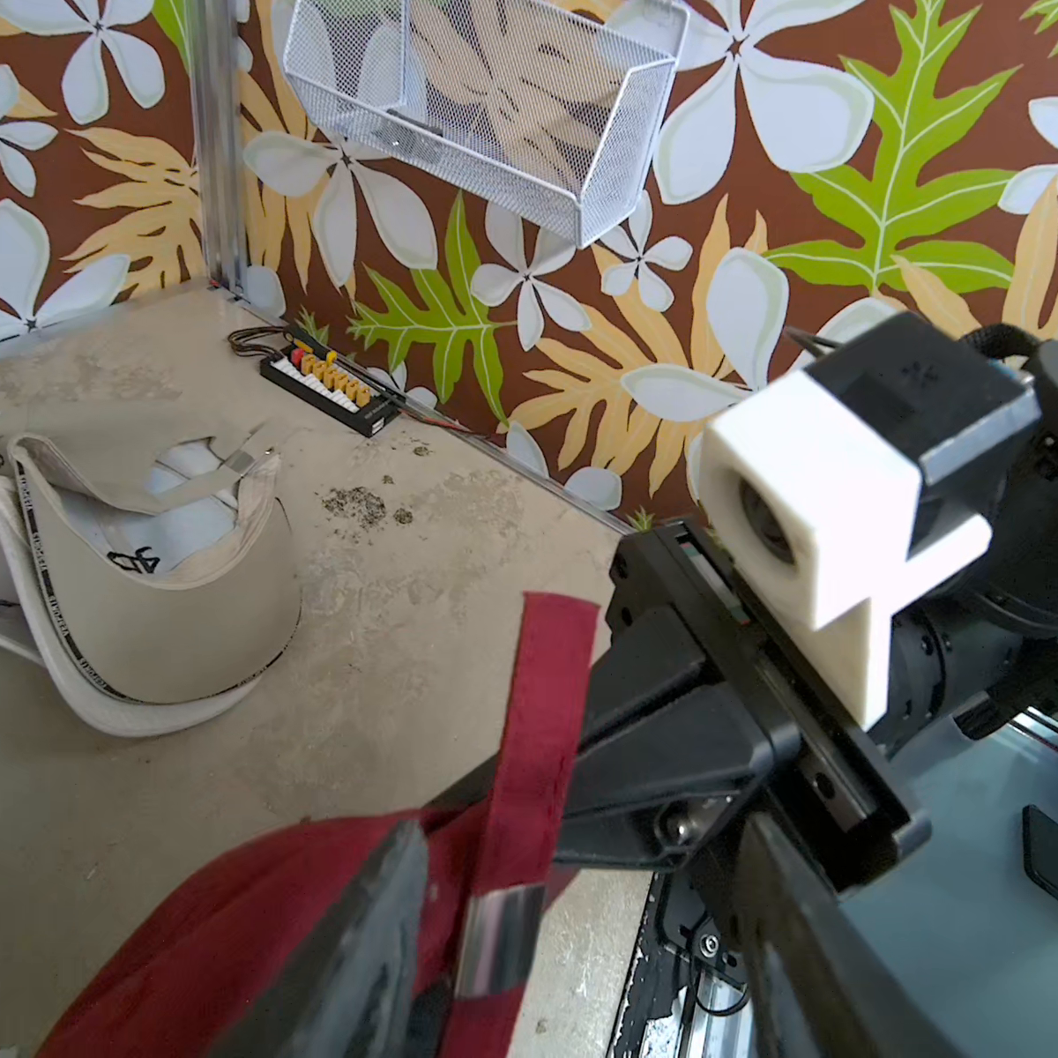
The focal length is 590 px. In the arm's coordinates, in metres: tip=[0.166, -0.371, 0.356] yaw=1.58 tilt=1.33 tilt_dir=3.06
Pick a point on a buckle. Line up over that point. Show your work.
Buckle: pixel (497, 934)
Spot straight below the gripper: (517, 939)
Gap right in the picture ~ -0.004 m
Gap up in the picture ~ 0.000 m
Picture right, in the arm's axes = (cos(yaw), sin(yaw)) = (cos(1.58), sin(1.58)) = (-0.009, 1.000)
Picture up, in the arm's axes = (-sin(yaw), cos(yaw)) = (-1.000, -0.009)
Move = gap right * picture right + gap up * picture up = -0.004 * (-0.009, 1.000) + 0.000 * (-1.000, -0.009) = (0.000, -0.004) m
Goal = tip + move = (0.166, -0.371) + (0.000, -0.004) = (0.166, -0.375) m
Length of the move = sqrt(0.000**2 + (-0.004)**2) = 0.004 m
Lined up before the move (within 0.02 m)? 0.004 < 0.02, so yes
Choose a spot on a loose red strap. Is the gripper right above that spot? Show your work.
Loose red strap: pixel (545, 716)
Spot straight below the gripper: (517, 939)
Gap right in the picture ~ -0.006 m, after correcting for the viewing angle (in raw pixels, the point is right of the landing spot)
Gap up in the picture ~ 0.027 m
Picture right, in the arm's axes = (cos(yaw), sin(yaw)) = (cos(1.58), sin(1.58)) = (-0.009, 1.000)
Picture up, in the arm's axes = (-sin(yaw), cos(yaw)) = (-1.000, -0.009)
Move = gap right * picture right + gap up * picture up = -0.006 * (-0.009, 1.000) + 0.027 * (-1.000, -0.009) = (-0.027, -0.006) m
Goal = tip + move = (0.166, -0.371) + (-0.027, -0.006) = (0.139, -0.377) m
Length of the move = sqrt((-0.027)**2 + (-0.006)**2) = 0.028 m
Lined up (within 0.02 m)? 0.028 >= 0.02, so no
